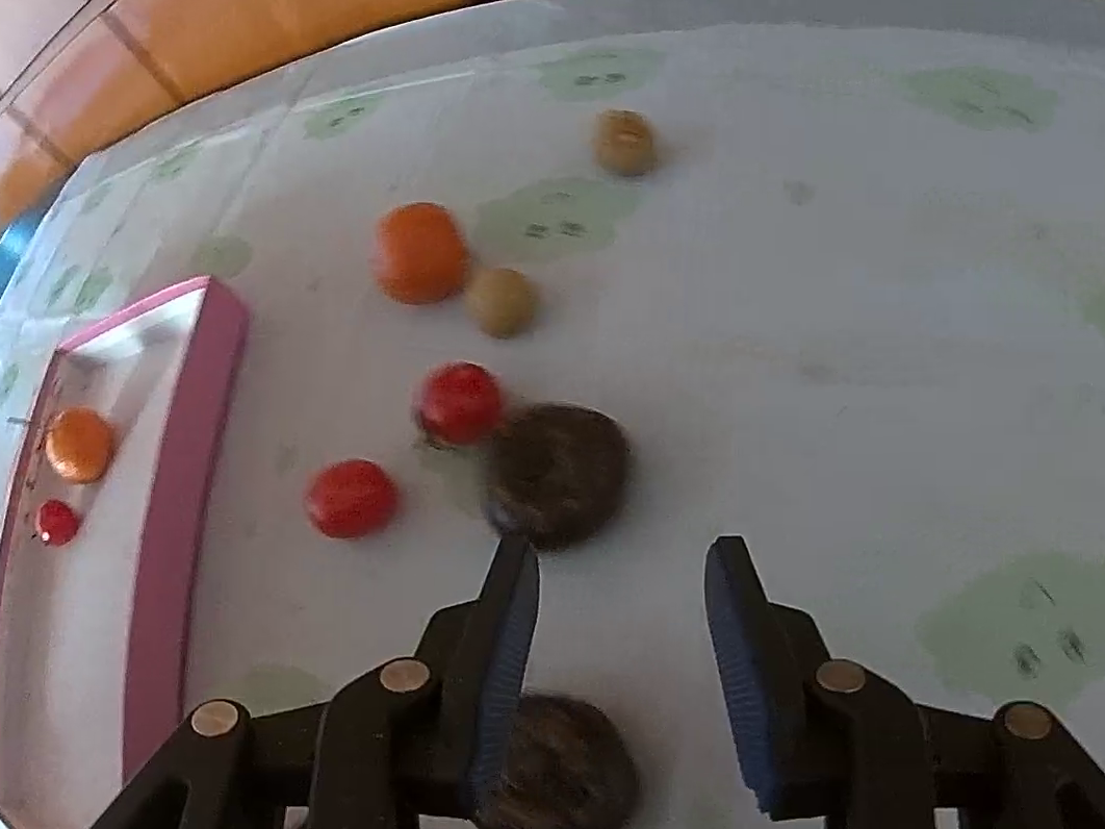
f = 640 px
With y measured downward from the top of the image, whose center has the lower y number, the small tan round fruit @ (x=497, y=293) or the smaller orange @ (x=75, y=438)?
The small tan round fruit
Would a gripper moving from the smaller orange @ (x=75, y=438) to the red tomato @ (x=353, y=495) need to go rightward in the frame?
Yes
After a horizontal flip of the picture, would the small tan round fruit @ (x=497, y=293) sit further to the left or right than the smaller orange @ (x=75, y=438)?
Left
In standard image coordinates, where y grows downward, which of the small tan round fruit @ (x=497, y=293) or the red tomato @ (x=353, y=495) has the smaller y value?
The small tan round fruit
